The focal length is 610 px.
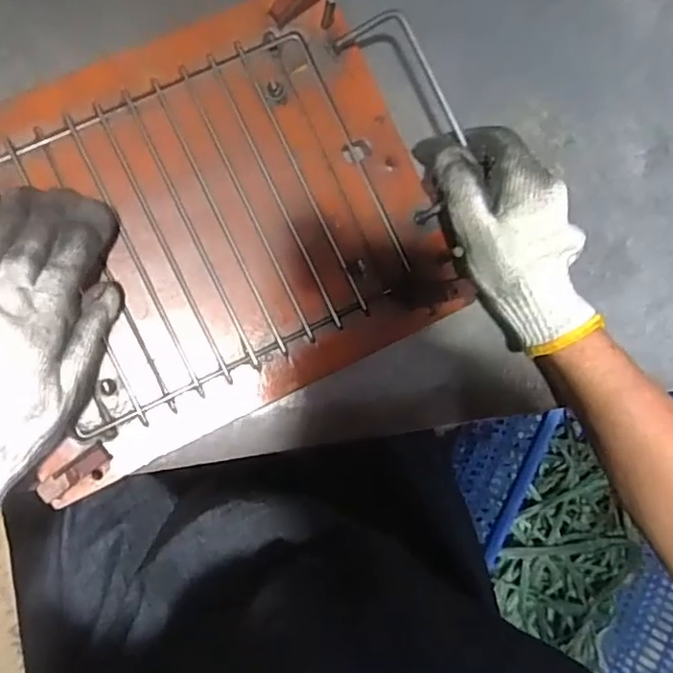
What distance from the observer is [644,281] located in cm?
45.1

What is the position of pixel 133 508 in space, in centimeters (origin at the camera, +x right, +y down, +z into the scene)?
(-17.2, 14.5, 50.6)

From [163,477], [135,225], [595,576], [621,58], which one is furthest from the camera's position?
[595,576]

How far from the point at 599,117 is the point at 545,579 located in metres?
0.857

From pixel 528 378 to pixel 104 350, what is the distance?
290mm

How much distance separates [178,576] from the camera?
1.417 feet

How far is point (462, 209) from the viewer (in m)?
0.375

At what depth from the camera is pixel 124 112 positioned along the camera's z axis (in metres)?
0.388

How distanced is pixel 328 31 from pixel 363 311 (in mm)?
189

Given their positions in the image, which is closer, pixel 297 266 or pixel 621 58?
pixel 297 266

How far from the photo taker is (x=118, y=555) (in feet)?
1.544

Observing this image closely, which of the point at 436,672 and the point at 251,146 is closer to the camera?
the point at 436,672

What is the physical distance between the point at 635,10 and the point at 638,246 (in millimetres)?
173

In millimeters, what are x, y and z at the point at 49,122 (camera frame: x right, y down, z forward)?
(-184, -137, 381)

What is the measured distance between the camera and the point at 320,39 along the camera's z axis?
16.11 inches

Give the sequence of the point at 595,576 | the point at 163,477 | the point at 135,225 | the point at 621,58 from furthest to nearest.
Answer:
1. the point at 595,576
2. the point at 163,477
3. the point at 621,58
4. the point at 135,225

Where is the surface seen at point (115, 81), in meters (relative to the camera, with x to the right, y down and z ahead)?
(-0.144, -0.165, 0.389)

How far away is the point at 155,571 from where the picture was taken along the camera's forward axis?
43.3 cm

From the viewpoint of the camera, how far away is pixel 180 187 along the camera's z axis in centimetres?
39.3

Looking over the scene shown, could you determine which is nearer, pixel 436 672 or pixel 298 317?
pixel 436 672

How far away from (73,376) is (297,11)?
27.3 cm

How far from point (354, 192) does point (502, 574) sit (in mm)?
865

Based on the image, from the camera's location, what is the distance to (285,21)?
15.83 inches
